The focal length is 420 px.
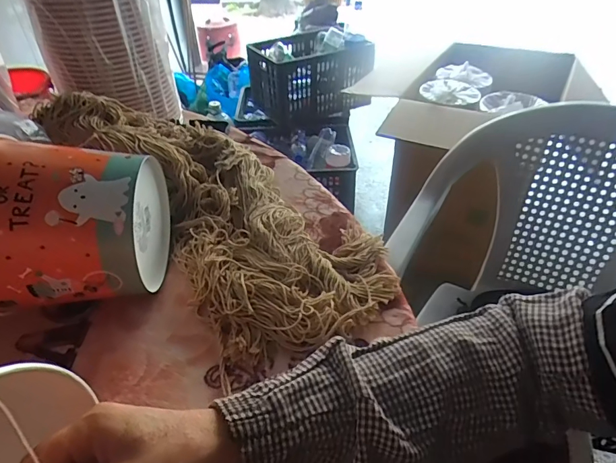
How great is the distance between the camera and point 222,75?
6.626 ft

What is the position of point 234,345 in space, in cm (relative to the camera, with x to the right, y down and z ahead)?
(-6.4, 10.0, 37.0)

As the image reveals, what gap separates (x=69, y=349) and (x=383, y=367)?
11.15 inches

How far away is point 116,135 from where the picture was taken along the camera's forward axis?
479 mm

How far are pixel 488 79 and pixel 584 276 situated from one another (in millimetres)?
722

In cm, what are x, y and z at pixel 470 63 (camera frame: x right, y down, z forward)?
(49.0, -50.9, 127.5)

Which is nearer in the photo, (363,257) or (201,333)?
(201,333)

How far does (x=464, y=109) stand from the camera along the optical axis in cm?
108.5

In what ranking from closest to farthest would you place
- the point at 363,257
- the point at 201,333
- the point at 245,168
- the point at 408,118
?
the point at 201,333 → the point at 363,257 → the point at 245,168 → the point at 408,118

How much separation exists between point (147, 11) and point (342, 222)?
1.246ft

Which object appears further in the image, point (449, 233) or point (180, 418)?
point (449, 233)

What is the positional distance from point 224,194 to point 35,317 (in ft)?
0.739

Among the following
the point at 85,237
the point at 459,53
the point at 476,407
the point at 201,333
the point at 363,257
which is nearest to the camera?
the point at 476,407

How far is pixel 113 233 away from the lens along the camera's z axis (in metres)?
0.341

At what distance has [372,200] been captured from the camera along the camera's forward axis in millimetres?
1816

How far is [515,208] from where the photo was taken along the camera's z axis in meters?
0.839

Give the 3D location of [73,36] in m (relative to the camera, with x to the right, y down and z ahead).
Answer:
(-0.303, -0.251, 0.544)

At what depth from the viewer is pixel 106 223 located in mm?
339

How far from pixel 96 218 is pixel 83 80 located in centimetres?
34.8

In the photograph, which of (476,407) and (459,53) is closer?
(476,407)

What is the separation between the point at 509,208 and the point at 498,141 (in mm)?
139

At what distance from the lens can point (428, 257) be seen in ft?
4.580

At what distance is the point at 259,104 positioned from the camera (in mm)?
1754
